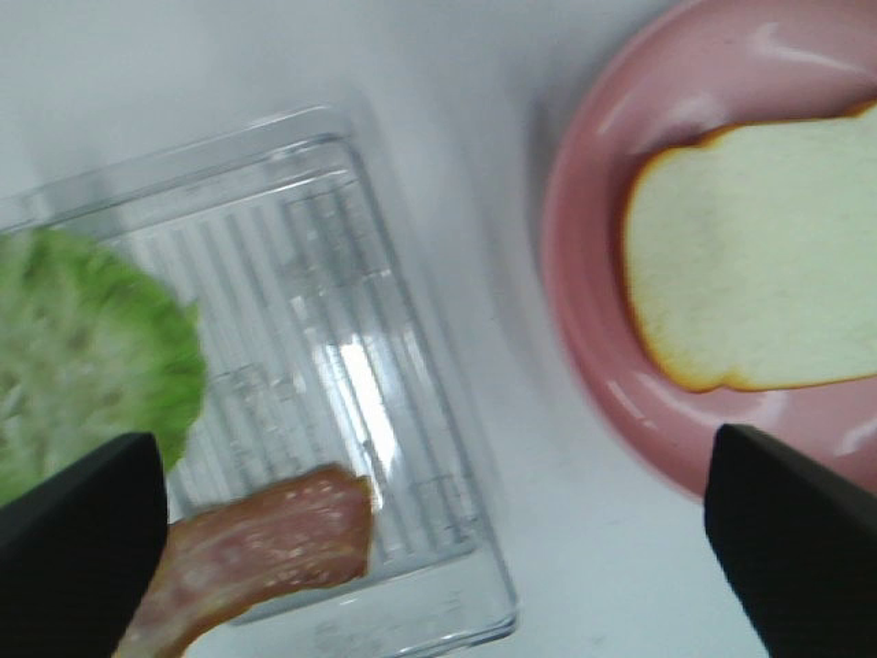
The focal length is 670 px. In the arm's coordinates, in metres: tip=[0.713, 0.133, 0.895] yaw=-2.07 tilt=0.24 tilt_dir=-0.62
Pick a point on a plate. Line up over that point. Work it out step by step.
Plate: pixel (717, 62)
Spot straight below the gripper: (416, 327)
Error right in the picture ≈ 0.114 m
Error up in the picture ≈ 0.107 m
Picture right, in the arm's axes = (cos(yaw), sin(yaw)) = (cos(-2.07), sin(-2.07)) = (-0.479, -0.878)
Picture up, in the arm's axes = (-sin(yaw), cos(yaw)) = (0.878, -0.479)
Move = error right * picture right + error up * picture up = 0.114 * (-0.479, -0.878) + 0.107 * (0.878, -0.479) = (0.039, -0.151) m
New position = tip + move = (0.713, 0.133) + (0.039, -0.151) = (0.752, -0.018) m
Length of the move = sqrt(0.039^2 + (-0.151)^2) = 0.156 m
Lined up to begin with (within 0.02 m)? 0.156 >= 0.02, so no
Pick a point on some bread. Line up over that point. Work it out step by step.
Bread: pixel (750, 226)
Spot straight below the gripper: (416, 327)
Error right in the picture ≈ 0.122 m
Error up in the picture ≈ 0.044 m
Picture right, in the arm's axes = (cos(yaw), sin(yaw)) = (cos(-2.07), sin(-2.07)) = (-0.479, -0.878)
Picture up, in the arm's axes = (-sin(yaw), cos(yaw)) = (0.878, -0.479)
Move = error right * picture right + error up * picture up = 0.122 * (-0.479, -0.878) + 0.044 * (0.878, -0.479) = (-0.020, -0.128) m
New position = tip + move = (0.713, 0.133) + (-0.020, -0.128) = (0.693, 0.005) m
Length of the move = sqrt((-0.020)^2 + (-0.128)^2) = 0.130 m
Lined up to begin with (within 0.02 m)? 0.130 >= 0.02, so no
